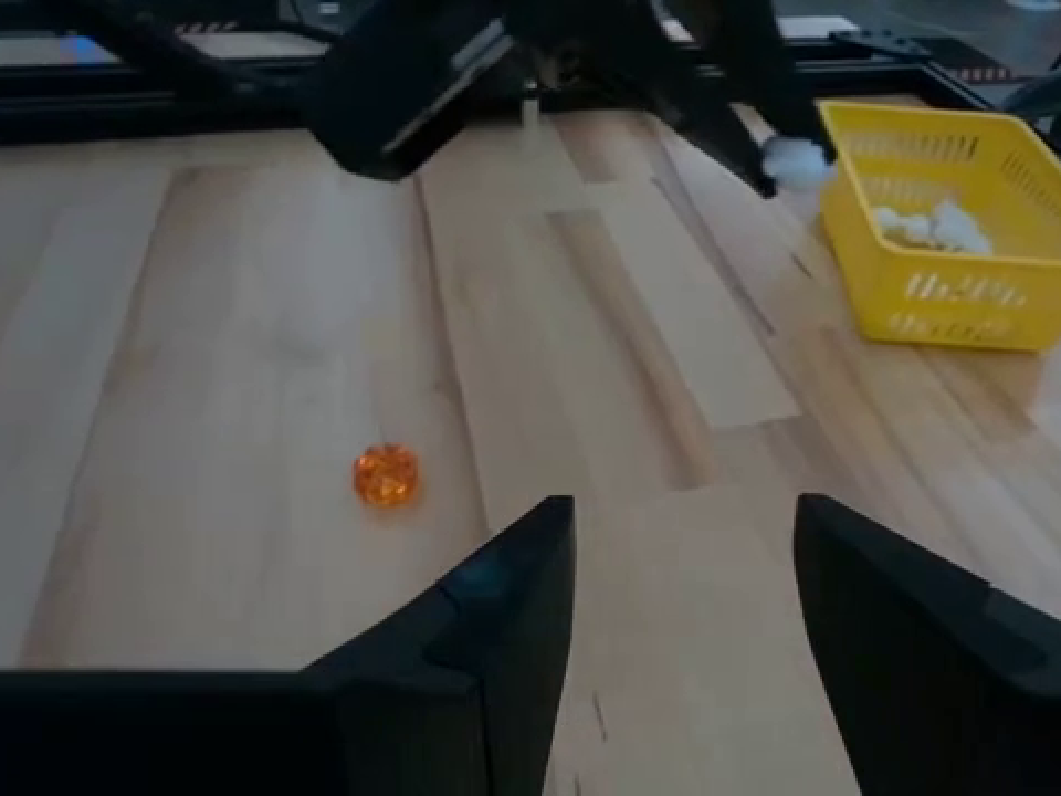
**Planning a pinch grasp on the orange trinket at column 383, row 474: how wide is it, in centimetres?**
2.2 centimetres

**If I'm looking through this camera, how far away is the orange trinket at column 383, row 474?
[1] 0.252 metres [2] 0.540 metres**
[1] 0.252 metres

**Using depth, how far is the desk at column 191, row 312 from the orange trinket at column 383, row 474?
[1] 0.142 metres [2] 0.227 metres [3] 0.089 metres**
[1] 0.142 metres

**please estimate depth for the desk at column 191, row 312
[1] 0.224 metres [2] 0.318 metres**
[2] 0.318 metres

